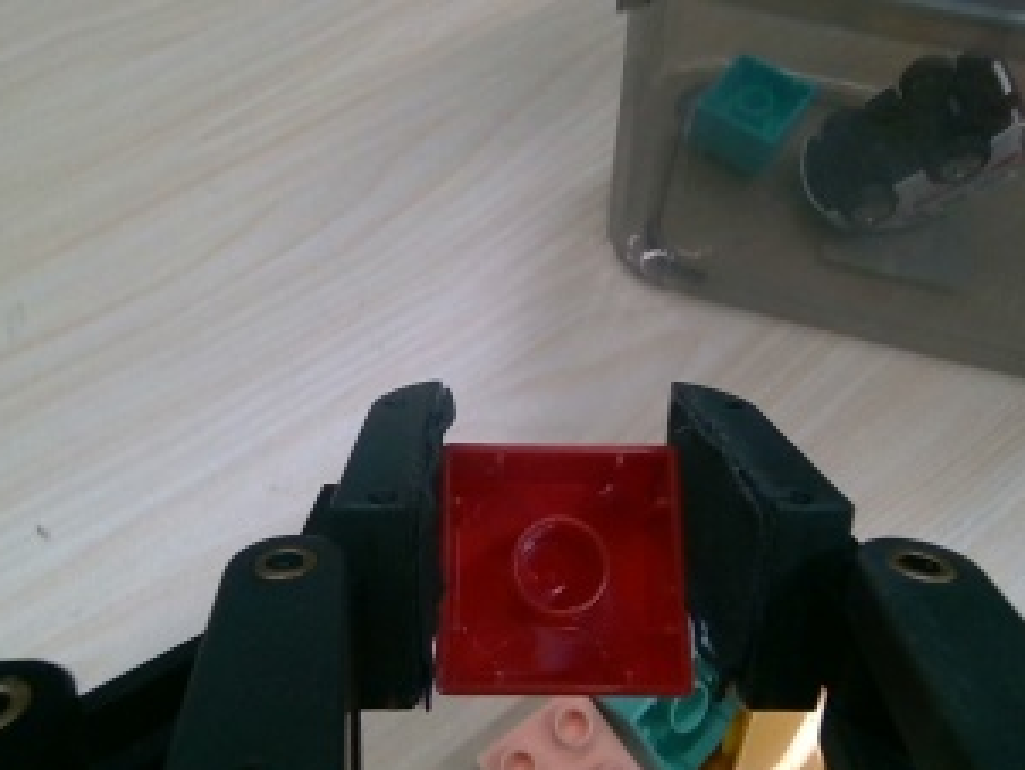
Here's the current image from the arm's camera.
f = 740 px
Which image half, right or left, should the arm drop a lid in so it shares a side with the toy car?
right
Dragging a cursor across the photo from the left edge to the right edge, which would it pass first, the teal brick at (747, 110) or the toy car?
the teal brick
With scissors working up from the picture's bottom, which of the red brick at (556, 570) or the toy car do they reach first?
the red brick
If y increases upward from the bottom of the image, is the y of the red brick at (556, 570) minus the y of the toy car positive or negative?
negative
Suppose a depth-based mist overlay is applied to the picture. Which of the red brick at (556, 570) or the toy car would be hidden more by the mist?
the toy car
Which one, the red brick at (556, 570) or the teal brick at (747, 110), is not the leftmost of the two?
the teal brick
